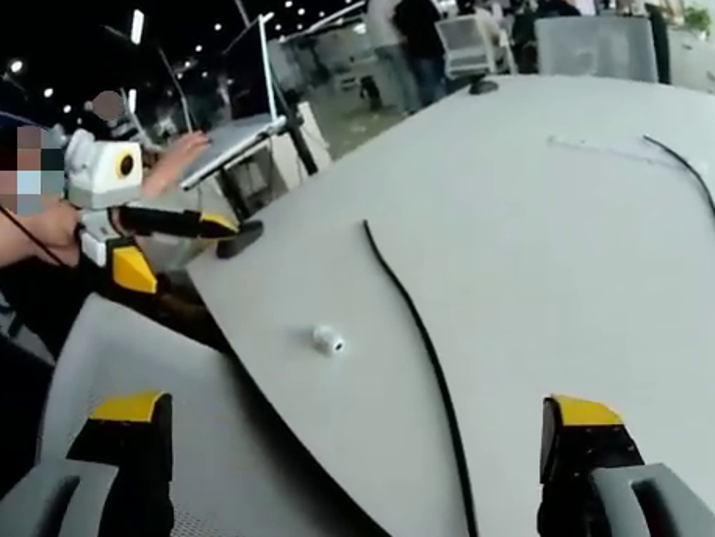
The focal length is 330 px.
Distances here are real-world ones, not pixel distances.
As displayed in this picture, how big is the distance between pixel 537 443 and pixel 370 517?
125 millimetres

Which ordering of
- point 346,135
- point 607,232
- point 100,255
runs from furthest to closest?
point 346,135, point 607,232, point 100,255

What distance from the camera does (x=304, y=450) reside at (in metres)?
0.260

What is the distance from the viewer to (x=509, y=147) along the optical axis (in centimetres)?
52.4

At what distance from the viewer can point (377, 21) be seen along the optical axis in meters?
2.752

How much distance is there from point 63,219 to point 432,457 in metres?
0.385

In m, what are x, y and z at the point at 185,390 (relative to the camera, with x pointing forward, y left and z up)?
(0.292, 0.174, -0.129)

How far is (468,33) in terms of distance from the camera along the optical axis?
222.9 centimetres

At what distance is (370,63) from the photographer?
12.840 feet

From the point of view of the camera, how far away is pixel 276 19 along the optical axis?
3.872m

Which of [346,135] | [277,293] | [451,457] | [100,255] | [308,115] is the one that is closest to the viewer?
[451,457]

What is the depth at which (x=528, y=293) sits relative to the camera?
285 millimetres

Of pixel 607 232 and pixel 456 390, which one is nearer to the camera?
pixel 456 390

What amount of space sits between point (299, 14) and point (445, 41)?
2879 mm

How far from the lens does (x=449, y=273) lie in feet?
1.136

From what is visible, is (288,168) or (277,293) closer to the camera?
(277,293)

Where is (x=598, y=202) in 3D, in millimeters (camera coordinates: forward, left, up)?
(333, -306, 75)

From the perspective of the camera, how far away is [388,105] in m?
4.082

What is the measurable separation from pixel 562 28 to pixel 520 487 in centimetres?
124.3

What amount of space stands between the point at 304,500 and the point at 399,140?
719mm

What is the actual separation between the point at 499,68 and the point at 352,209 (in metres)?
2.869

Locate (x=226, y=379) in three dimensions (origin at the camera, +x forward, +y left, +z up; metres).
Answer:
(0.345, 0.149, -0.130)

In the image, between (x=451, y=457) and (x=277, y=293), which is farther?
(x=277, y=293)
